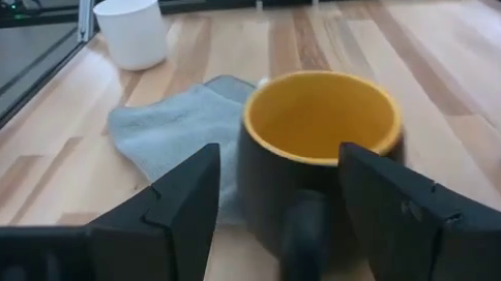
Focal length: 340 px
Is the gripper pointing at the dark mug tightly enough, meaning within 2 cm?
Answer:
No
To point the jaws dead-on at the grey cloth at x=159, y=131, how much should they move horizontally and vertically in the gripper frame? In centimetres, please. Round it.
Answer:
Left: 10 cm; down: 10 cm
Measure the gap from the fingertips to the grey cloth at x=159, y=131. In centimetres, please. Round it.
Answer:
~25 cm
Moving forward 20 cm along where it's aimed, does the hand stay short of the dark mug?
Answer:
No
